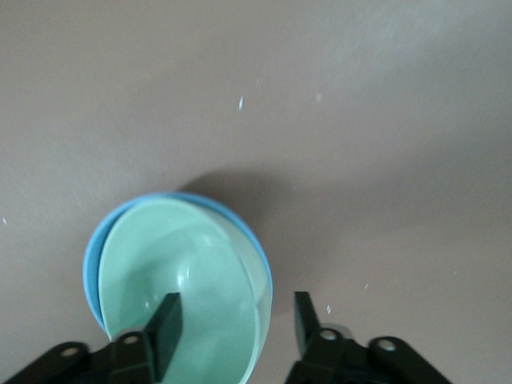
The green bowl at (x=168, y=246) is to the right of the end effector, true? Nope
if the hand moves 10 cm straight ahead, does it still fall short of the green bowl Nope
How far vertically does the green bowl sit from the gripper's forward line, in the gripper's own frame? Use cm. 1.5 cm up
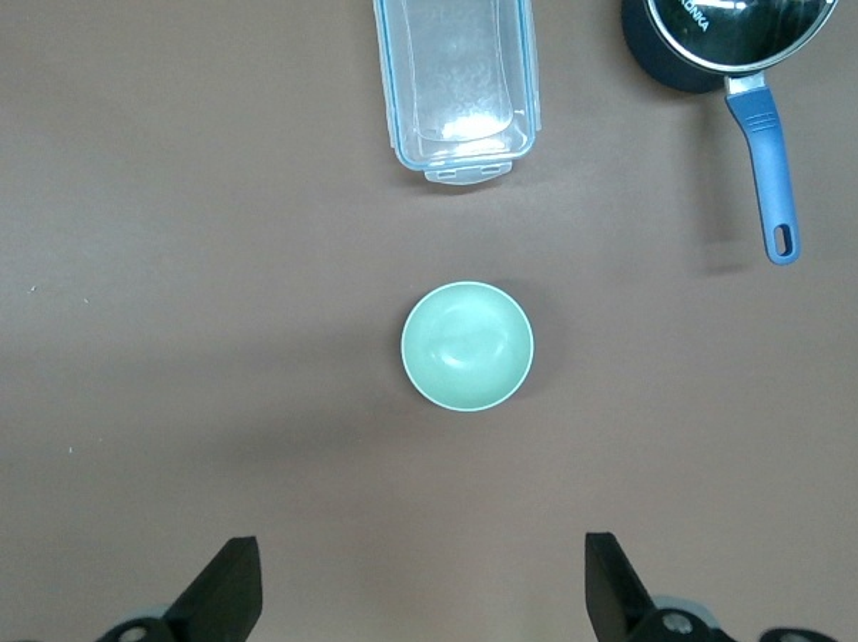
The green bowl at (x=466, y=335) is to the right of the end effector, true? Yep
How far vertically does the green bowl sit from the gripper's forward line, in the gripper's own frame? Use cm. 1.8 cm up
